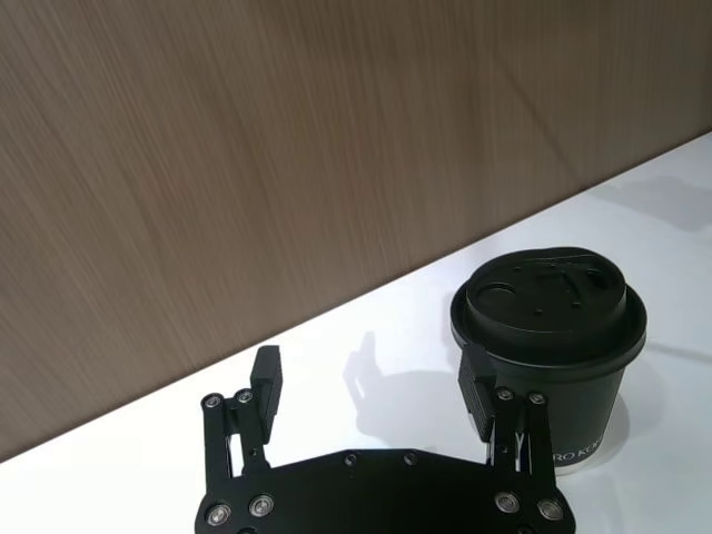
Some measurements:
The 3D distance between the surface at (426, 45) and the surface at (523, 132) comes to 0.141 m.
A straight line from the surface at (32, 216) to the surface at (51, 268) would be 0.039 m long.
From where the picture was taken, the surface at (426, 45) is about 0.338 m away.
